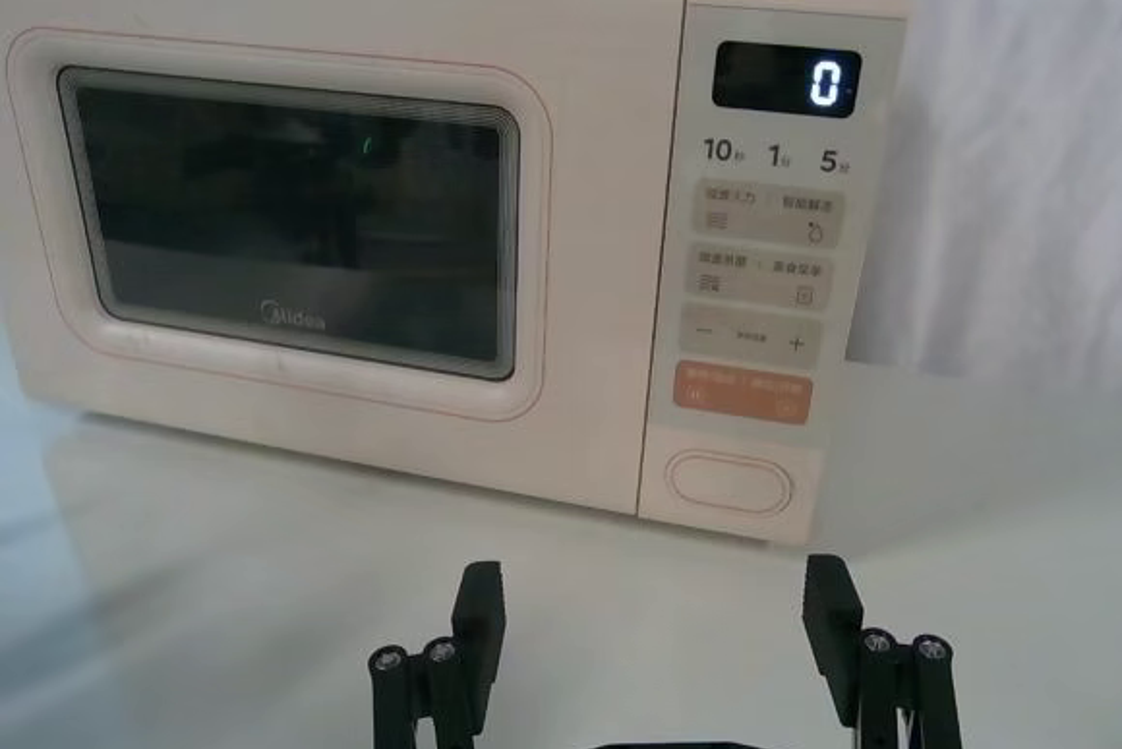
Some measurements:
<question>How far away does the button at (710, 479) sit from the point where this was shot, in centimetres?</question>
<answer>That's 34.7 centimetres.</answer>
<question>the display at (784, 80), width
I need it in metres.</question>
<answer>0.022 metres</answer>
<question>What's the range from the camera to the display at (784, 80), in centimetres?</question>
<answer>I'd say 28.0 centimetres.</answer>
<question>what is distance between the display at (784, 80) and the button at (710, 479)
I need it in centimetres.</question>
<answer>17.4 centimetres or so.</answer>
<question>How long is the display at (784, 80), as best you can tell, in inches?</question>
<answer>2.1 inches.</answer>
